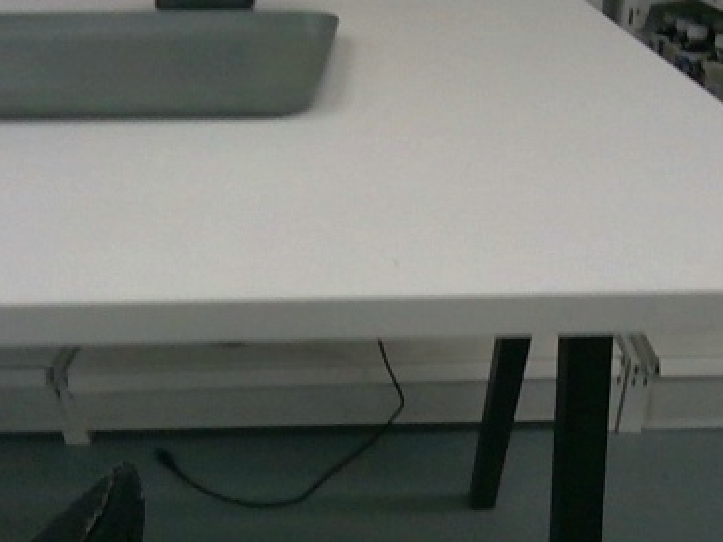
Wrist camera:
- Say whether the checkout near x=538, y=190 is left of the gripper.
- no
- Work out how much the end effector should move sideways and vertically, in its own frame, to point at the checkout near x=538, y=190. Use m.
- Move 0.066 m to the right and 0.102 m down.
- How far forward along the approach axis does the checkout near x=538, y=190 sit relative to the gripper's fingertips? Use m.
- About 0.348 m, forward only.
